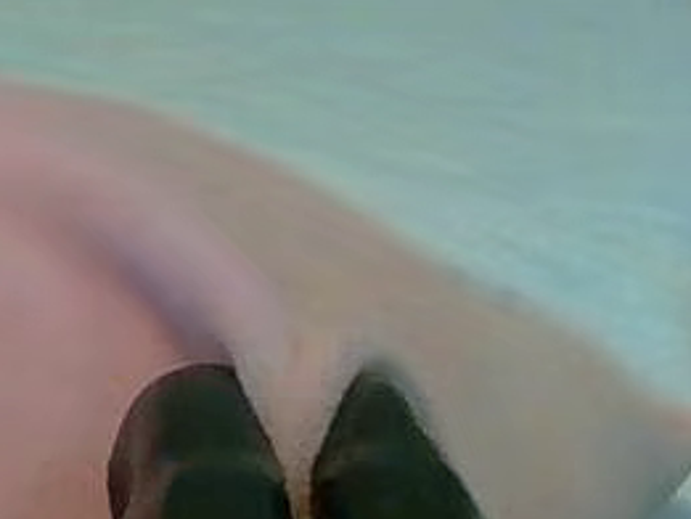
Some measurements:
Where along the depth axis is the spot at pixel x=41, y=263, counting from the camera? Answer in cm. 12.2
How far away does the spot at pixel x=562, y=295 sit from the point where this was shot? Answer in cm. 51.3
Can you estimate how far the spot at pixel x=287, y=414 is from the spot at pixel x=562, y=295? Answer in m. 0.438
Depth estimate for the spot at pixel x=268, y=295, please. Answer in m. 0.102
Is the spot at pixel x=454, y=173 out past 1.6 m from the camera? no
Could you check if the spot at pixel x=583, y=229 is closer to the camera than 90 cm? yes
